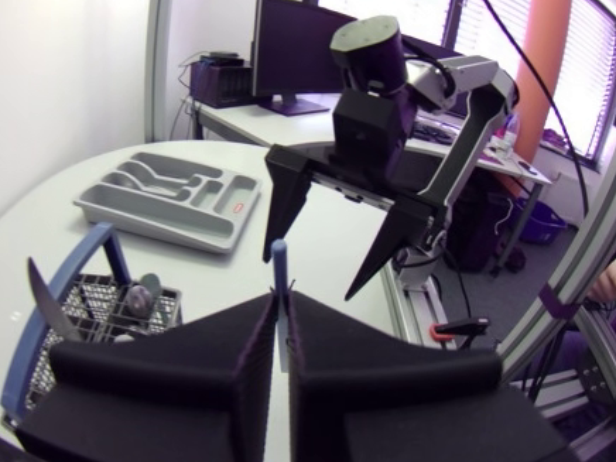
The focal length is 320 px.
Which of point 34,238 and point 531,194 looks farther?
point 531,194

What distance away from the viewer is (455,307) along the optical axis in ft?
5.38

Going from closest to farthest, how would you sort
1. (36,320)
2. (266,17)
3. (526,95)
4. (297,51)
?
(36,320) < (266,17) < (297,51) < (526,95)

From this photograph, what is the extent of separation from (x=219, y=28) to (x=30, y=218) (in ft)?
5.94

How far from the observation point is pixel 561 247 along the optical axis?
8.079 feet

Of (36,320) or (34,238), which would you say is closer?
(36,320)

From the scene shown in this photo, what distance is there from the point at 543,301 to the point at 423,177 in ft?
8.37

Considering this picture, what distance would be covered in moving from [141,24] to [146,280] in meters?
1.24

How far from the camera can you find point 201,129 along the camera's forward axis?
4.994ft

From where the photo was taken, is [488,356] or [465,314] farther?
[465,314]

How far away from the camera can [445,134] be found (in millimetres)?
1676

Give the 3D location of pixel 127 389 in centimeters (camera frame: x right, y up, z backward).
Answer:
(-2.6, -2.4, -3.7)

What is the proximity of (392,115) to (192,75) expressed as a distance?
1448mm

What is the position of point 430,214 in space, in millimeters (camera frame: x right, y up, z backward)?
(98, 13, -243)

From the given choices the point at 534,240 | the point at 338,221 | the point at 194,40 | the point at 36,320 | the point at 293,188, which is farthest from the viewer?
the point at 534,240

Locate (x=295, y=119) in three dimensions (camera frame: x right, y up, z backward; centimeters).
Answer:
(-5.1, 51.4, -141.4)

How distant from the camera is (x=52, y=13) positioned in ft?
1.62

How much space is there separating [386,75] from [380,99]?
0.04m

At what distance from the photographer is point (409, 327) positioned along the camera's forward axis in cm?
46.1

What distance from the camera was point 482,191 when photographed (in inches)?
64.93

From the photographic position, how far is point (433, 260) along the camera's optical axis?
20.34 inches

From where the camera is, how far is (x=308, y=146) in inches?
46.45

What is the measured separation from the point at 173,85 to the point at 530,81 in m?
2.30
